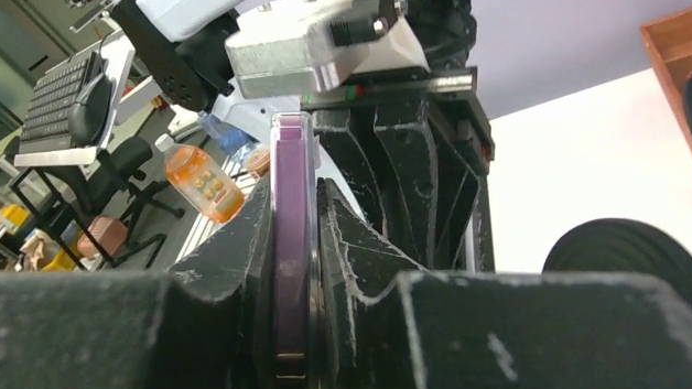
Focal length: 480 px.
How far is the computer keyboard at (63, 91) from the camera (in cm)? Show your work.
Real span ≈ 16.5 cm
Edges: (40, 151), (78, 55)
Span in the image = √((78 - 40)² + (151 - 55)²) = 103 px
Depth = focal length · real span / span in the image = 480 · 16.5 / 103 = 76.9 cm
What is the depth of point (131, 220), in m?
3.043
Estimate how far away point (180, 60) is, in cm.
42.5
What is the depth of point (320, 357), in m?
0.093
